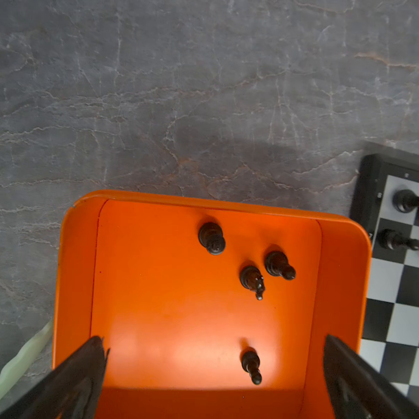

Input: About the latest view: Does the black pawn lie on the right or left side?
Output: right
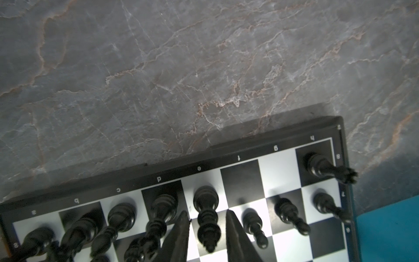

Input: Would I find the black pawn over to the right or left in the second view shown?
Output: right
